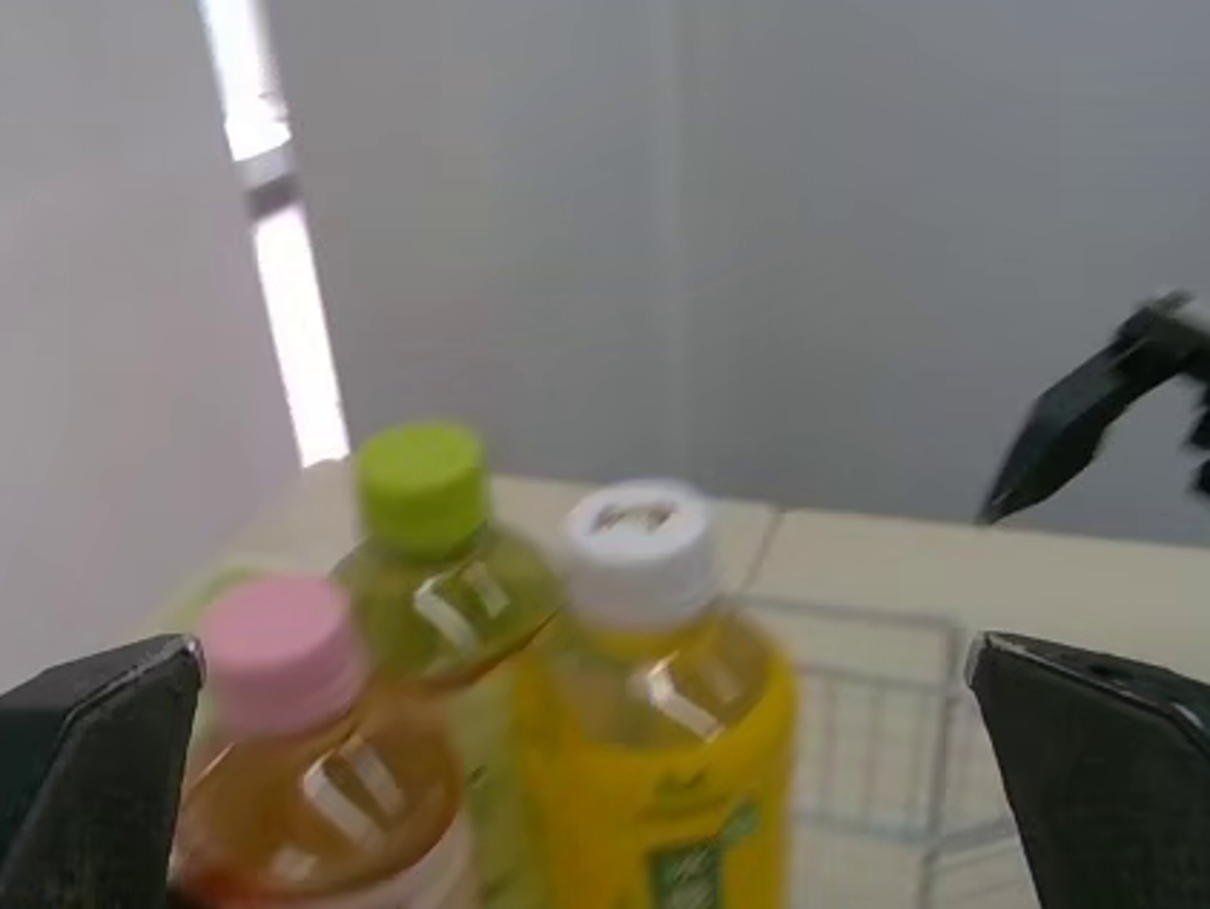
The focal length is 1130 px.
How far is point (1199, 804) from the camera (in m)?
0.070
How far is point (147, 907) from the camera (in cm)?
8.5
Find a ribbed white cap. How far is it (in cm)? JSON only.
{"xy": [637, 537], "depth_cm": 23.2}
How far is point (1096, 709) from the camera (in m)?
0.082
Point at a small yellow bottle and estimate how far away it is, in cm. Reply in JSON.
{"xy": [655, 695], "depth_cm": 23.2}
